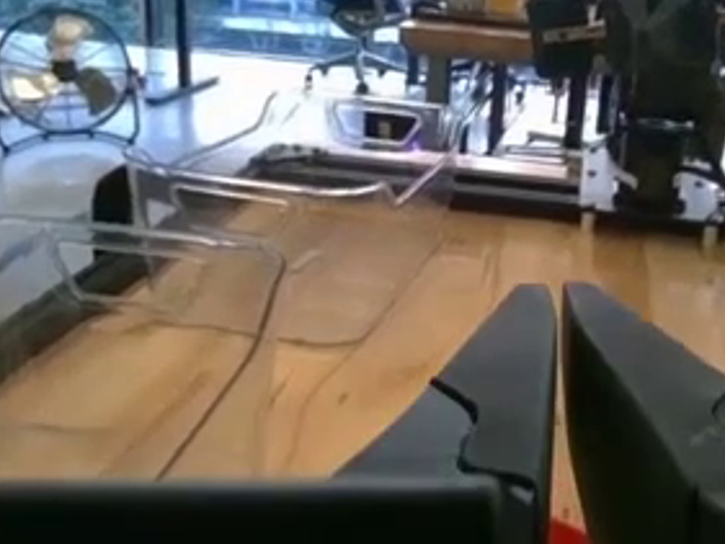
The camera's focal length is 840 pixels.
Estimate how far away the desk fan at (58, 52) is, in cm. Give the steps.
Physical span ≈ 63.7 cm
Endpoints: (54, 5), (67, 136)
Span in the image = √((67 - 54)² + (136 - 5)²) = 132 px
Distance = focal length × physical span / span in the image = 840 × 63.7 / 132 = 405.4 cm
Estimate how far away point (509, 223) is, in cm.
75.9
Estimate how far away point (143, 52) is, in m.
4.66
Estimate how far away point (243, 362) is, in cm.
48.8
